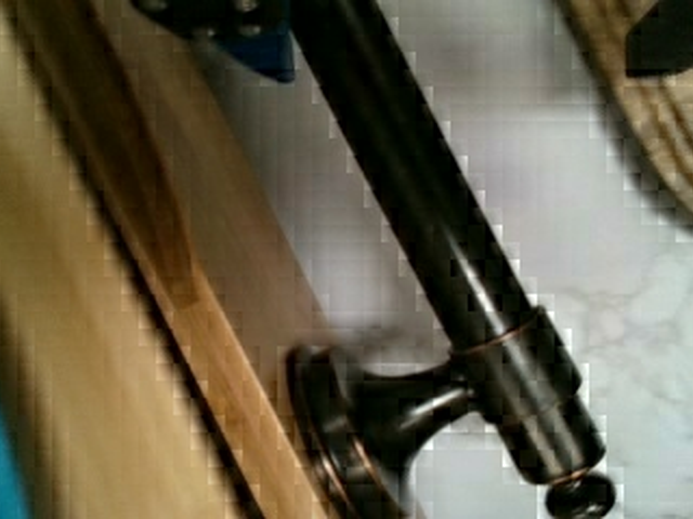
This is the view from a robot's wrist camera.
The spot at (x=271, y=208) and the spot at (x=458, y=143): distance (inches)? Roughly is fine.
3in.

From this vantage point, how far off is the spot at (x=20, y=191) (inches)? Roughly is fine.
5in.

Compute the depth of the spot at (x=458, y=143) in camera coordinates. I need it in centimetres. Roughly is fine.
24cm.

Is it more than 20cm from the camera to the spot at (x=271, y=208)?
Yes.

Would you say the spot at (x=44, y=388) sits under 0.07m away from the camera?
No.

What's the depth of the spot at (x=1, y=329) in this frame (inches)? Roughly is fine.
5in.

